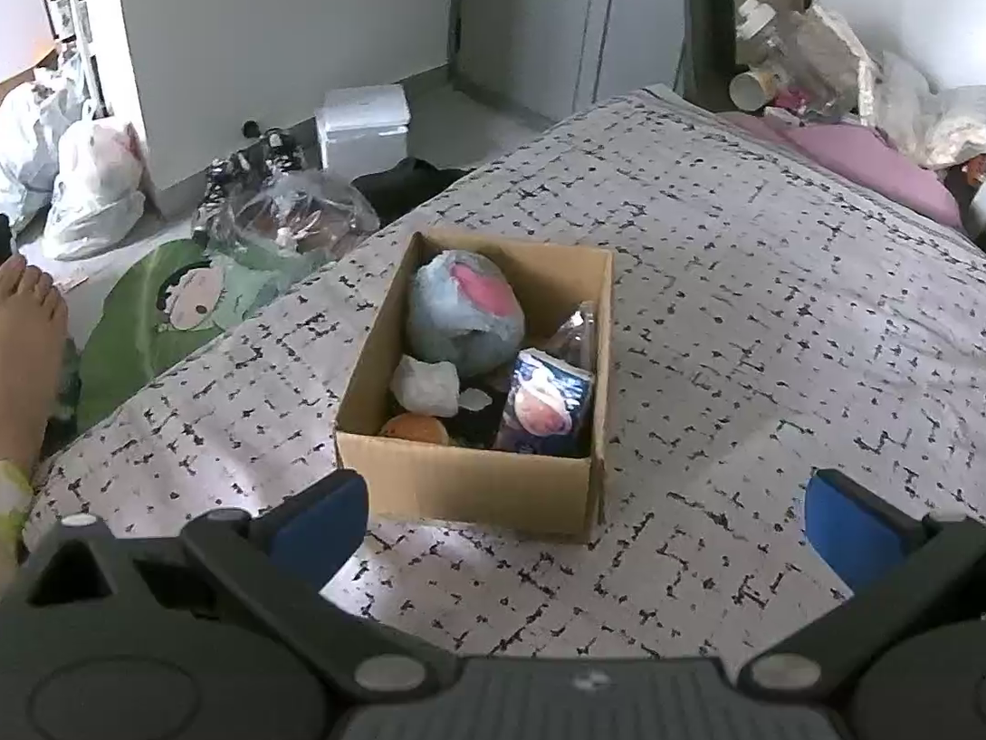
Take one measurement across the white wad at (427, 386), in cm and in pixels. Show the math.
True span ≈ 5.0 cm
Edge pixels: (390, 380), (461, 393)
Span in pixels = √((461 - 390)² + (393 - 380)²) = 72 px
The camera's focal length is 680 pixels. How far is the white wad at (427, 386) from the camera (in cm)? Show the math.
Depth = focal length × true span / span in pixels = 680 × 5.0 / 72 = 47.2 cm
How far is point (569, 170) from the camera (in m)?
0.729
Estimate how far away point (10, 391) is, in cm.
37.5
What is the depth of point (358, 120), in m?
1.391
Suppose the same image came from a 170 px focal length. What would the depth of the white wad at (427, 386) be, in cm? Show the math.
Depth = focal length × true span / span in pixels = 170 × 5.0 / 72 = 11.8 cm
